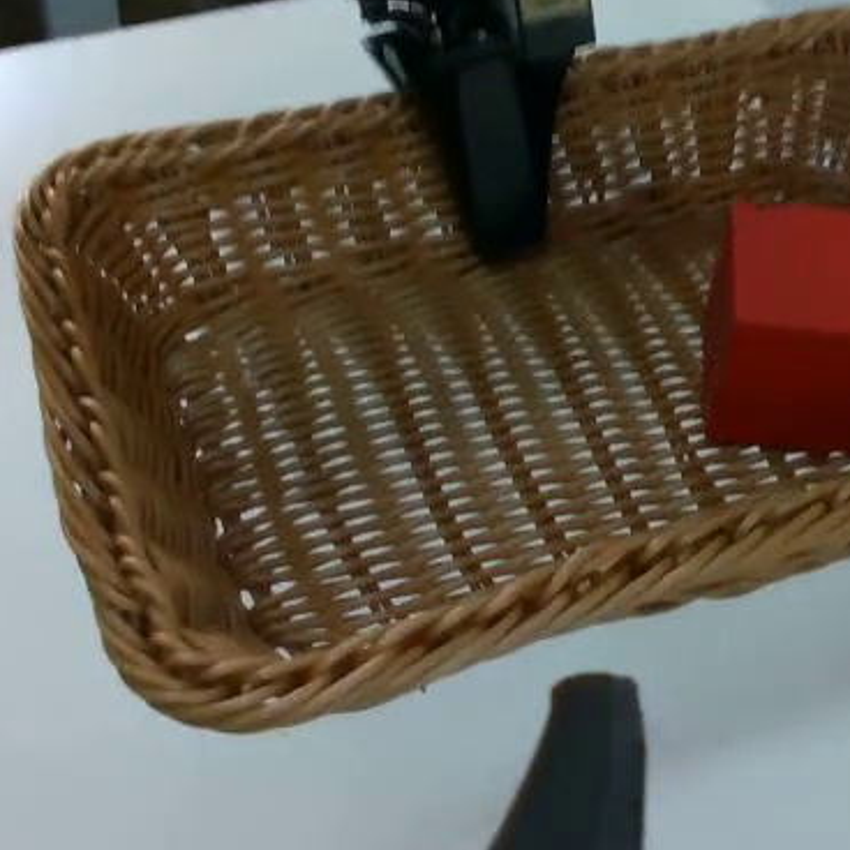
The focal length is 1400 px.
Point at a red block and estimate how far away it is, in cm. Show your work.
Location: (811, 310)
Edge pixels: (801, 450), (825, 208)
Span in the image = √((825 - 801)² + (450 - 208)²) = 243 px
Physical span ≈ 7.2 cm
Depth = focal length × physical span / span in the image = 1400 × 7.2 / 243 = 41.5 cm
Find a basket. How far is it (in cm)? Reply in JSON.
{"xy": [363, 460], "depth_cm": 44.0}
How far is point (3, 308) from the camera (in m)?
0.701
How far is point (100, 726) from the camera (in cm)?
55.2
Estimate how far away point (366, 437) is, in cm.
44.5
